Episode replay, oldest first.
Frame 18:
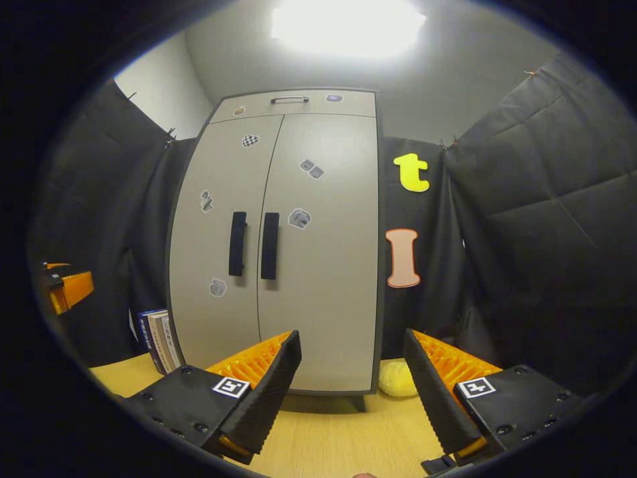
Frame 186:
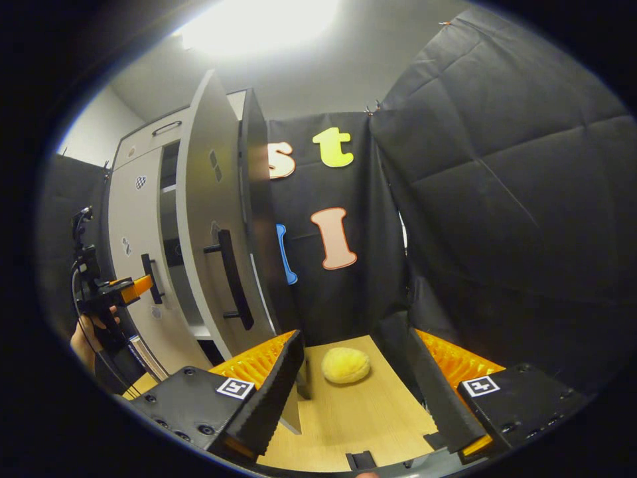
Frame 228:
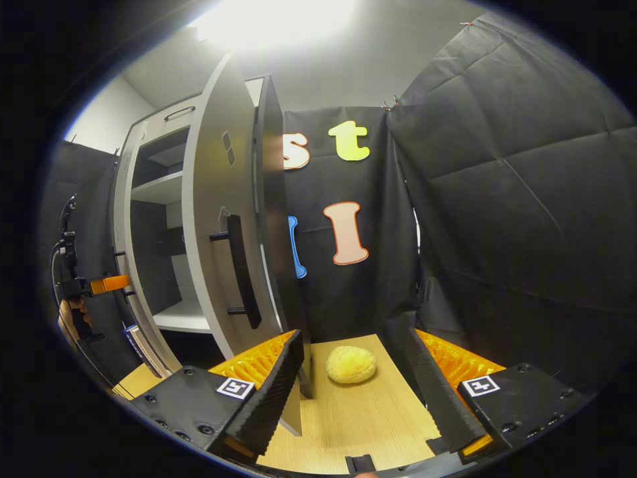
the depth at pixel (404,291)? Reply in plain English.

Its depth is about 40.4 in.

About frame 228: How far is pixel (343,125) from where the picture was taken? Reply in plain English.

43.7 in from the camera.

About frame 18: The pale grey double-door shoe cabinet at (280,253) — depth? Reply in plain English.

Estimated at 17.5 in.

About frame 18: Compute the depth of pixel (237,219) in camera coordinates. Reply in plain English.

Estimated at 16.8 in.

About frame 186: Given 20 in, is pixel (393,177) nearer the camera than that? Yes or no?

No.

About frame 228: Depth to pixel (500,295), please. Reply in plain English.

Maybe 17.2 in.

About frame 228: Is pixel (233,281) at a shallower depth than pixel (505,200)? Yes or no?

Yes.

